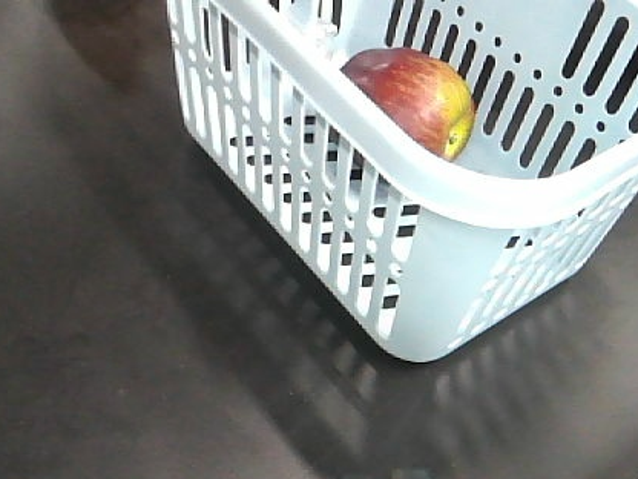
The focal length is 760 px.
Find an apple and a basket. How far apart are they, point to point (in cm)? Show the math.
Apple: pixel (416, 88), depth ≈ 41.1 cm
Basket: pixel (572, 80), depth ≈ 41.7 cm
Offset in the image plane ≈ 8.6 cm
Depth offset = 41.7 − 41.1 = 0.6 cm
Straight-line distance = √(offset in the image plane² + depth offset²) = √(8.6² + 0.6²) = 8.6 cm
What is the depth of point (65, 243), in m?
0.40
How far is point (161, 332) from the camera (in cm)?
37.9
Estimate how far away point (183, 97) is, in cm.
42.9
